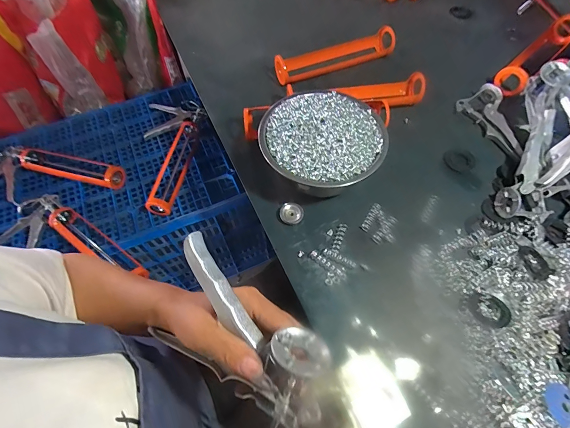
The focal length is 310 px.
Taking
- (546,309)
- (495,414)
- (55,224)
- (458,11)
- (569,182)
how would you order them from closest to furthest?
(495,414) < (546,309) < (569,182) < (55,224) < (458,11)

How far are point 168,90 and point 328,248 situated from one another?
72.3 cm

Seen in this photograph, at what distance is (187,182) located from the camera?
0.756 metres

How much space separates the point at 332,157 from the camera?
43.7cm

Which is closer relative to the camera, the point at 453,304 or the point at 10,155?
the point at 453,304

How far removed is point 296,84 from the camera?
2.018 ft

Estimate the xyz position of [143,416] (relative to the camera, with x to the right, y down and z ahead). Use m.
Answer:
(-0.111, 0.159, 0.244)

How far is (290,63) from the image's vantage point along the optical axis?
0.612 metres

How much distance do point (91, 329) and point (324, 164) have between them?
323mm

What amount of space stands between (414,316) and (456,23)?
69.7 centimetres

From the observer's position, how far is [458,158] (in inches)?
20.86

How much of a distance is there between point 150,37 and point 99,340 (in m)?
0.796

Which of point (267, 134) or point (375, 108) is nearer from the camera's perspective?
point (267, 134)

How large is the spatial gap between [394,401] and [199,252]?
0.951ft

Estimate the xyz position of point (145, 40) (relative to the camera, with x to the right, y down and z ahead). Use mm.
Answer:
(-367, -456, 823)

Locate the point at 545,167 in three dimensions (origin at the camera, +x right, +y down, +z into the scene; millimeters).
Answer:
(396, -71, 482)

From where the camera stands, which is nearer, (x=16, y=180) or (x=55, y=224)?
(x=55, y=224)

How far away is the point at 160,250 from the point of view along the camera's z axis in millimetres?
764

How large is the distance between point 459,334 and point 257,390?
0.268 meters

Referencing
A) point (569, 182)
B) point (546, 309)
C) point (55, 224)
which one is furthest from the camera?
point (55, 224)

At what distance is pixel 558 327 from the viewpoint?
37.2cm

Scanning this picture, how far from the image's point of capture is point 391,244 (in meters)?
0.450

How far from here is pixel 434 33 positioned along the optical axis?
27.63 inches
